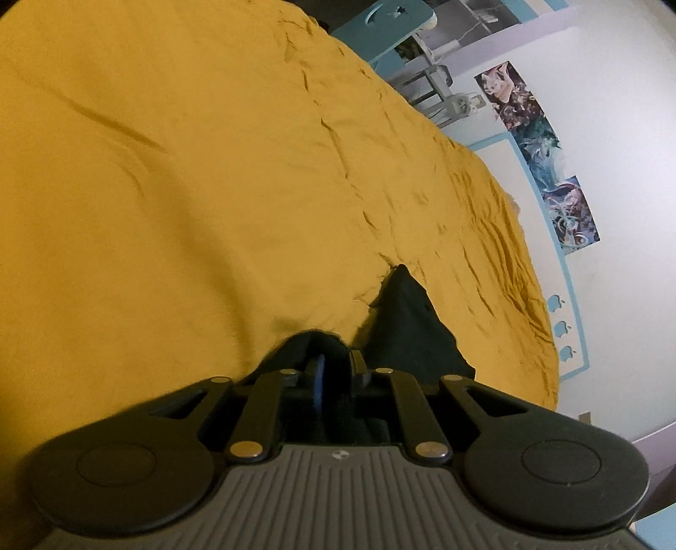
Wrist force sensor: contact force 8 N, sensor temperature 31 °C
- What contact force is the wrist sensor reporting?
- 8 N
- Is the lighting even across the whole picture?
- No, the lower left is in shadow while the wall on the right is brighter.
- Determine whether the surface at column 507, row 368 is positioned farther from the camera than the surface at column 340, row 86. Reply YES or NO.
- YES
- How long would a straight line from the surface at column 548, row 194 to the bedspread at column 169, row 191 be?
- Somewhere around 207.1cm.
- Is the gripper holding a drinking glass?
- No, it isn't.
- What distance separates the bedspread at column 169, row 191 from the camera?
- Somewhere near 11.8cm.
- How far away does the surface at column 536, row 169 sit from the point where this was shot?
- Roughly 160.7cm.
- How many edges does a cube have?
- Twelve edges
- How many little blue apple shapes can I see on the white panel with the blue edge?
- There are three blue apple shapes.
